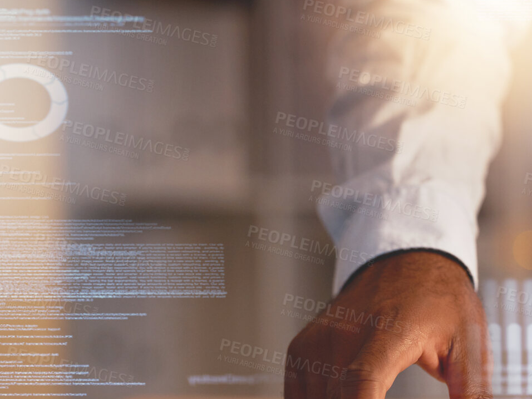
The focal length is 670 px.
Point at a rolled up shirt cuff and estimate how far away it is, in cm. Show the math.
Pixel: (400, 226)
Edges: (326, 226), (476, 222)
Size in pixels = √((476 - 326)² + (226 - 222)²) = 150 px
True size ≈ 8.8 cm
Depth = focal length · true size / size in pixels = 670 · 8.8 / 150 = 39.3 cm
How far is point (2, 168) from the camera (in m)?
0.407
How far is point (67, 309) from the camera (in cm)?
40.7
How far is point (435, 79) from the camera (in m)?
0.434
